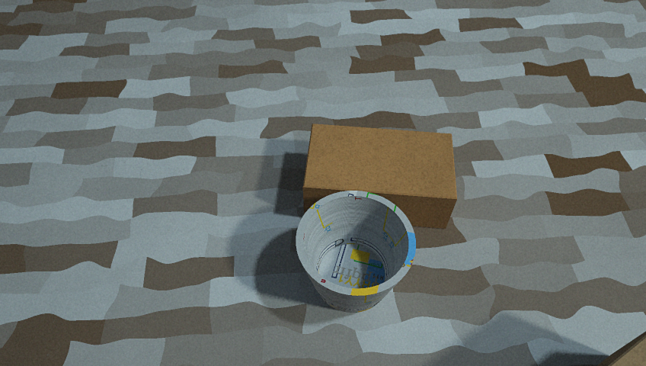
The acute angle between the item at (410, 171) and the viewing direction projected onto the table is 85 deg.
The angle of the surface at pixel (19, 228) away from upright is 90 deg.
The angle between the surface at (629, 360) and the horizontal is 0 deg.
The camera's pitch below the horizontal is 53 deg.
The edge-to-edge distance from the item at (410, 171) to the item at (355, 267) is 10 millimetres.
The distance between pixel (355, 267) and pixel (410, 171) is 68 millimetres.
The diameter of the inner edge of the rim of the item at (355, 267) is 57 millimetres.
